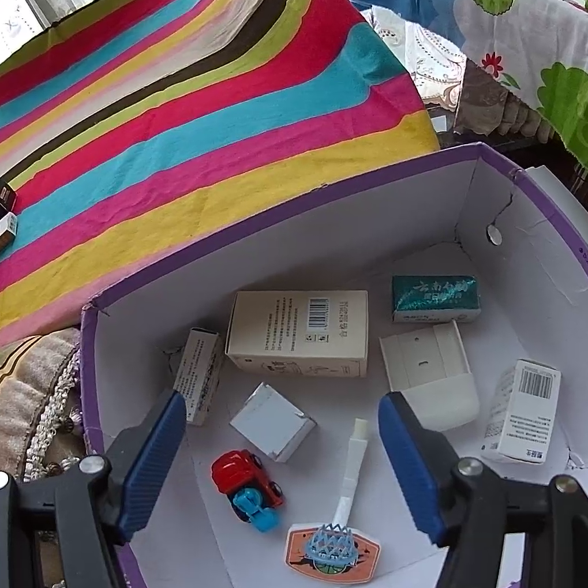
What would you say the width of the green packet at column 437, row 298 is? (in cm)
About 3.6 centimetres, judging by the image.
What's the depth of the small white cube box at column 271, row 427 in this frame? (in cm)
Somewhere near 23.0 centimetres.
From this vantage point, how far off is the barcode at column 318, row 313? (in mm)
Maybe 241 millimetres.
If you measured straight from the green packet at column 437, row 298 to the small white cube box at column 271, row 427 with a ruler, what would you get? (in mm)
Approximately 153 millimetres.
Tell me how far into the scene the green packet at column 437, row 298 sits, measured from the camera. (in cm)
The depth is 25.0 centimetres.
